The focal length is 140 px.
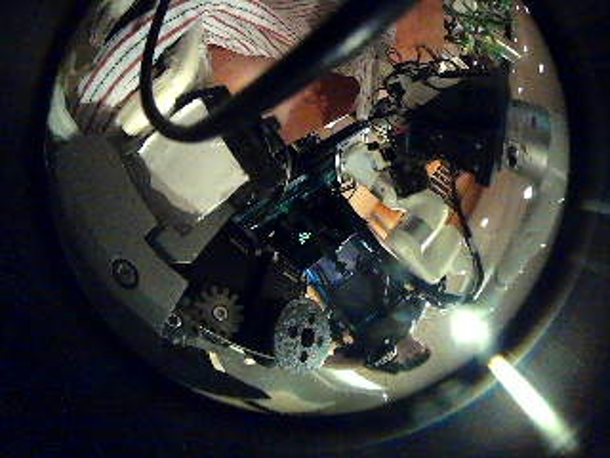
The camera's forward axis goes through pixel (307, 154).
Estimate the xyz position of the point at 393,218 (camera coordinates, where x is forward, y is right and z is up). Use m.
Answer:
(3.997, 2.798, -2.072)

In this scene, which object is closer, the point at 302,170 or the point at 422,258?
the point at 422,258

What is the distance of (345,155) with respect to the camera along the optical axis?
0.415 metres

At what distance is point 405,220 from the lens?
26.4 centimetres

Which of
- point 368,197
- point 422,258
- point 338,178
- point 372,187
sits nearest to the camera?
point 422,258

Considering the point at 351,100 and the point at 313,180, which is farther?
the point at 313,180

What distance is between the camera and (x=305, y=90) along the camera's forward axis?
19.2 cm

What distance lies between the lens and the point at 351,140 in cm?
40.0

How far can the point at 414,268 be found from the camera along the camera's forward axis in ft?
0.647

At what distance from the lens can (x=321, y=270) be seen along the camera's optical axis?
0.626 m

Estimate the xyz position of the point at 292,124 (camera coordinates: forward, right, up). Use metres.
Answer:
(0.212, -0.022, 0.044)

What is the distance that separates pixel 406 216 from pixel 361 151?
21.2 cm

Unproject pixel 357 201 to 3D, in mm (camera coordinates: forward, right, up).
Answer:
(3087, 1136, -1060)

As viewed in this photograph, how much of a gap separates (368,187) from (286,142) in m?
0.269

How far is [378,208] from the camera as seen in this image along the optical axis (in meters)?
4.426

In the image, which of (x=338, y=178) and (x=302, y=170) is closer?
(x=302, y=170)

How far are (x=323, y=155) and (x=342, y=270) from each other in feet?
0.936

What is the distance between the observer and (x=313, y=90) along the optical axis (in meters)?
0.198

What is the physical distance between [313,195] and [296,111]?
32.4 centimetres

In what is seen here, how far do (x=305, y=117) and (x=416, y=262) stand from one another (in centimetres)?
35.4

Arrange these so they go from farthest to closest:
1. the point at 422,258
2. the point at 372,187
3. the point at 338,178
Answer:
the point at 338,178 → the point at 372,187 → the point at 422,258

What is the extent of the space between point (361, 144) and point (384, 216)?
4.998 m

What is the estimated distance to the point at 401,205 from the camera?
29.4 cm
